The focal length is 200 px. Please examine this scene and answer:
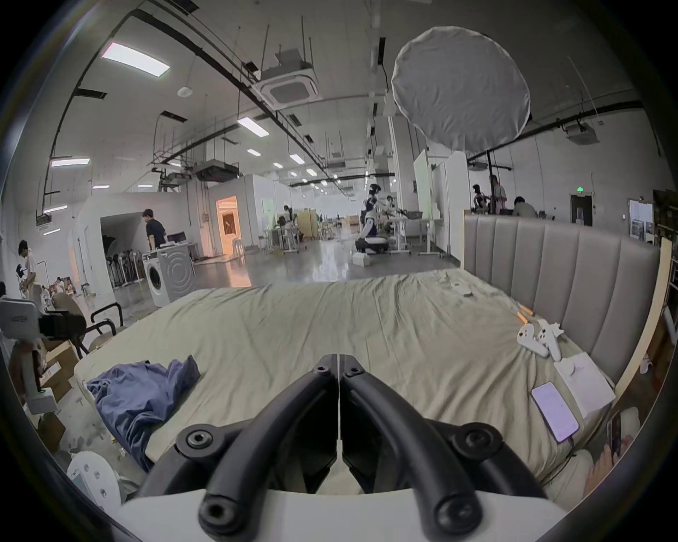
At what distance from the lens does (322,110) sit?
5.703 m

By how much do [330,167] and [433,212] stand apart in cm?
525.9

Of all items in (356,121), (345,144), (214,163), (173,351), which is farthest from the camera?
(345,144)

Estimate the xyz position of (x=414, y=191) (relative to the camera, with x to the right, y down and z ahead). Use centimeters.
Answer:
(227.0, -240.8, 548.5)

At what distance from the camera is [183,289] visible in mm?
2321

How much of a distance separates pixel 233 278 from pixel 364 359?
3.811m

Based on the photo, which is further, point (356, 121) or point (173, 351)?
point (356, 121)

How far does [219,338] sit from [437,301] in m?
0.897

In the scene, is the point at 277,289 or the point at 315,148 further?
the point at 315,148

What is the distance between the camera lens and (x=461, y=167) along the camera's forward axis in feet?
7.423

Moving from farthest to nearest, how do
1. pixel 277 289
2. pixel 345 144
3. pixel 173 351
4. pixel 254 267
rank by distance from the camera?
pixel 345 144
pixel 254 267
pixel 277 289
pixel 173 351

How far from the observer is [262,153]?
6.728 meters

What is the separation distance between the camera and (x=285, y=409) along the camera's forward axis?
0.201 feet

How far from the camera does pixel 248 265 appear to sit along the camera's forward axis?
15.645 ft

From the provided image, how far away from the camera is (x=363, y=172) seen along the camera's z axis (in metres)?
7.390

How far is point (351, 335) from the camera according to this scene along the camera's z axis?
25.00 inches

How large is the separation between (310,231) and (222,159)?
15.118 feet

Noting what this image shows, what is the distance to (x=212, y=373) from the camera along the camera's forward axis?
1.514ft

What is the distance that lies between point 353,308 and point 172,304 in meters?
1.188

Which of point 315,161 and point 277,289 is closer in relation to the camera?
point 277,289

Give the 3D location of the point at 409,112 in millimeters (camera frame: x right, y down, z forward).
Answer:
(457, -1031, 977)

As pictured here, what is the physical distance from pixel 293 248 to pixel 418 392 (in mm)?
6034

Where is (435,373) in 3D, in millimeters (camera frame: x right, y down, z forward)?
(235, 252, 413)
